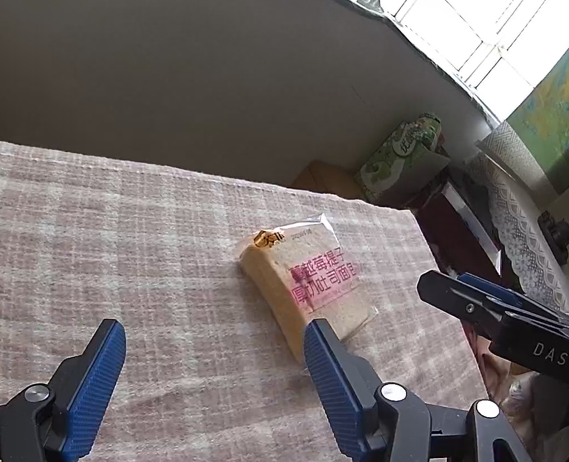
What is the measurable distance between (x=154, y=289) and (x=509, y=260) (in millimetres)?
1249

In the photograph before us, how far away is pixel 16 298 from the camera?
0.166 metres

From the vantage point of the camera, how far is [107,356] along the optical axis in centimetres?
8.8

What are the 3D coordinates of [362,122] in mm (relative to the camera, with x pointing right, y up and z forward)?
(214, 283, 873)

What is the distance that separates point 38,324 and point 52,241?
0.210 ft

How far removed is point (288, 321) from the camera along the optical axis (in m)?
0.261

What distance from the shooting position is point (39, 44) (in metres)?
0.422

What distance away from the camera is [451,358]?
0.383m

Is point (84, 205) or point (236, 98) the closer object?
point (84, 205)

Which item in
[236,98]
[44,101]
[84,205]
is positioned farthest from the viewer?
[236,98]

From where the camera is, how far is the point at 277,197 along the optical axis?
366 millimetres

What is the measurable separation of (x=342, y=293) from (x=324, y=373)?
0.190 meters

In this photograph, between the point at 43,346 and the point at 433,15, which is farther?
the point at 433,15

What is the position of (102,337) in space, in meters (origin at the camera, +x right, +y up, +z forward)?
(-0.055, -0.033, 0.092)

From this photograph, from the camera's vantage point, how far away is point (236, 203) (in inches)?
12.87

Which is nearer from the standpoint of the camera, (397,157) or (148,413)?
(148,413)

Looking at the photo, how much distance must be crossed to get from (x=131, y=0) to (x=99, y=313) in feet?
1.705

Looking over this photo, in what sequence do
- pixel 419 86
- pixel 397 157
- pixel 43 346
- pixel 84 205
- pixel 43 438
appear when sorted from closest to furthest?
pixel 43 438
pixel 43 346
pixel 84 205
pixel 419 86
pixel 397 157

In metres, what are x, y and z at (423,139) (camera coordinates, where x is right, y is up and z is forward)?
(0.380, 0.240, 0.850)

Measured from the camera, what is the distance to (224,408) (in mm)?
209

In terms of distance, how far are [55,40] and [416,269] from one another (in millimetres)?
684

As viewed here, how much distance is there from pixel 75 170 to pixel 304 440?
283 millimetres

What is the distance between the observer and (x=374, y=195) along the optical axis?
97.9 cm
